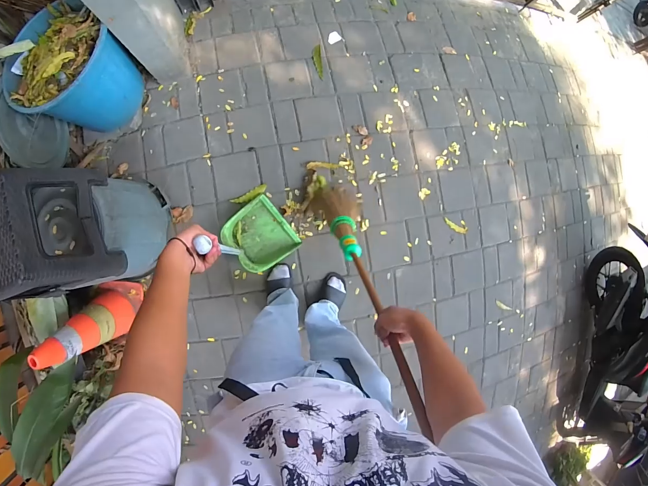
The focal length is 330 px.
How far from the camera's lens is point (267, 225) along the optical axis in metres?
1.424

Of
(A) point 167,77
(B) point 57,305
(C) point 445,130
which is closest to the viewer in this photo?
(B) point 57,305

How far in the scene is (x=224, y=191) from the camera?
1.384 meters

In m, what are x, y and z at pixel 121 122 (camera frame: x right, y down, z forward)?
(-0.893, -0.557, 1.217)

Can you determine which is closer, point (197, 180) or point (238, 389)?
point (238, 389)

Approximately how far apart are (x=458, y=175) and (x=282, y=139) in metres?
0.884

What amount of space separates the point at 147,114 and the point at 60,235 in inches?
31.00

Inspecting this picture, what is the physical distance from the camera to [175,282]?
484mm

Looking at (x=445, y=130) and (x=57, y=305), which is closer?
(x=57, y=305)

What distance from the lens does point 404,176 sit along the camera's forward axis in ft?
4.956

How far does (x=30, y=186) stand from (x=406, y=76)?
1620 millimetres

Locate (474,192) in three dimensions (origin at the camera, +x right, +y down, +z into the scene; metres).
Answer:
(0.789, -0.253, 1.574)

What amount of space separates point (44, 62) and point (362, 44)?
4.599ft

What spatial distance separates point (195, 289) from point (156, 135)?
29.62 inches

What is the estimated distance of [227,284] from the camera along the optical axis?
1.429 m

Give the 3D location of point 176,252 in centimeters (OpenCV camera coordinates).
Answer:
(-25.7, 1.7, 53.9)

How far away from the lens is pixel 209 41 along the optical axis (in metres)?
1.321

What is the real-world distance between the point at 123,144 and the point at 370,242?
4.133 feet

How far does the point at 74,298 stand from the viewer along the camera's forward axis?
4.323 feet

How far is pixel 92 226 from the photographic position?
79.6 centimetres

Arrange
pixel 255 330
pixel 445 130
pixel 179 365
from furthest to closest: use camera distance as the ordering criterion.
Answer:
pixel 445 130 → pixel 255 330 → pixel 179 365

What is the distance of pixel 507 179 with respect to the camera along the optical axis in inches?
62.88

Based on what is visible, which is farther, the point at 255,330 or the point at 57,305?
the point at 57,305
